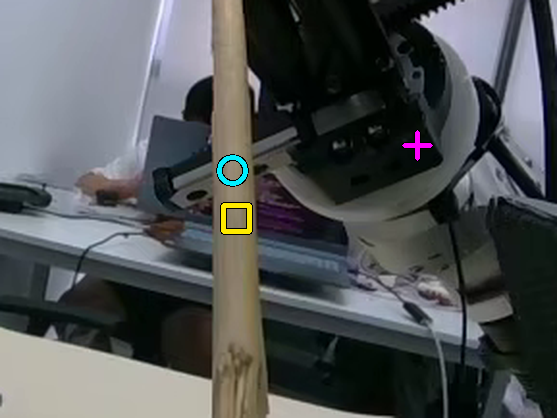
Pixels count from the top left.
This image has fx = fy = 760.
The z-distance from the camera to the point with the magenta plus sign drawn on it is 8.1 in.
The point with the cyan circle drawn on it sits 4.1 in from the camera.
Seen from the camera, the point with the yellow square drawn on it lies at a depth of 3.8 in.
